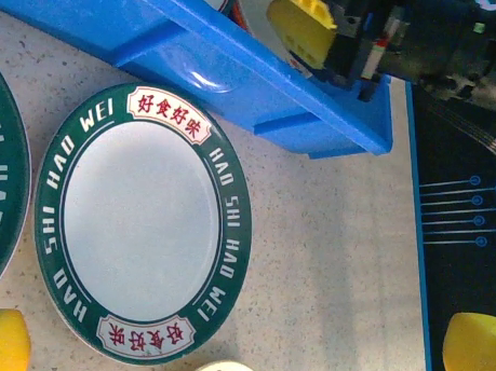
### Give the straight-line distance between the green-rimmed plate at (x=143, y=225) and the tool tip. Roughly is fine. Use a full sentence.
The straight-line distance between the gripper tips and the green-rimmed plate at (x=143, y=225) is 8 in.

